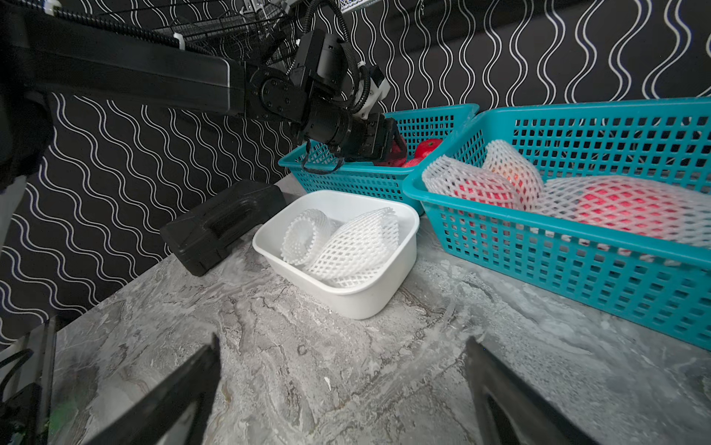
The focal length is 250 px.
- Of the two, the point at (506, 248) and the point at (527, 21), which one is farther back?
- the point at (527, 21)
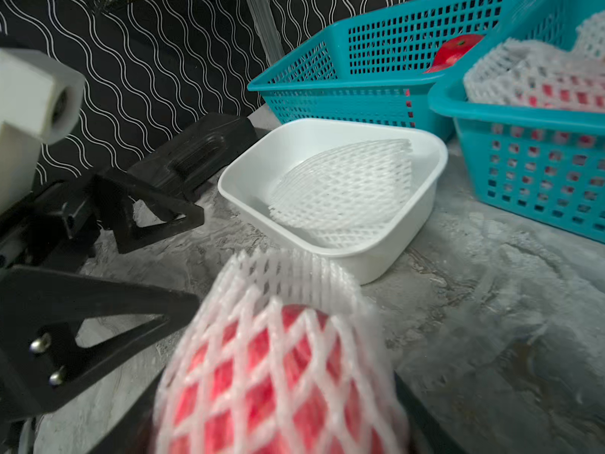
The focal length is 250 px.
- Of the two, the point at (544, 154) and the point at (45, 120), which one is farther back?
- the point at (544, 154)
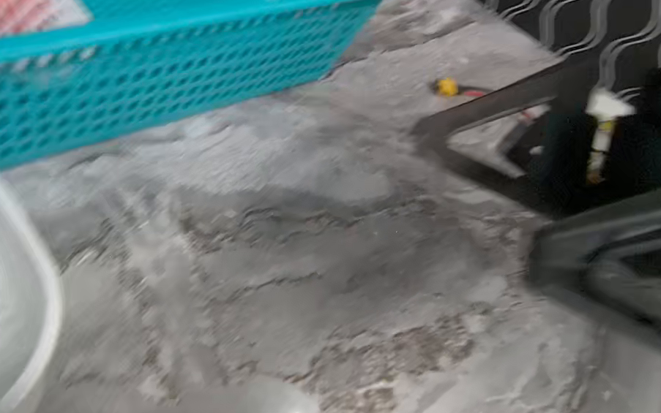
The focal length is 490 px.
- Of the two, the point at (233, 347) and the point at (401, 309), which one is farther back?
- the point at (401, 309)
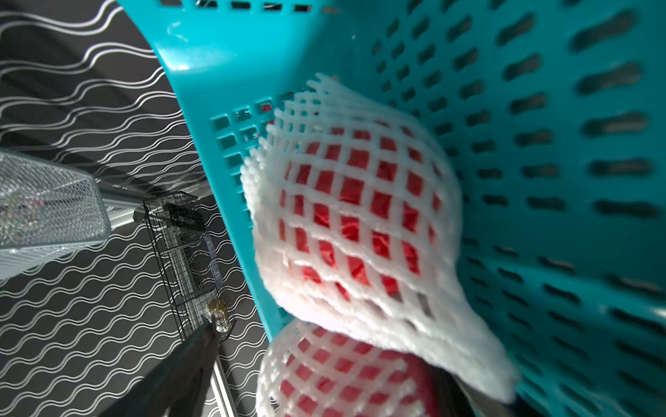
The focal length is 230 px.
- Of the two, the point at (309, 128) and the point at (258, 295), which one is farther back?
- the point at (258, 295)
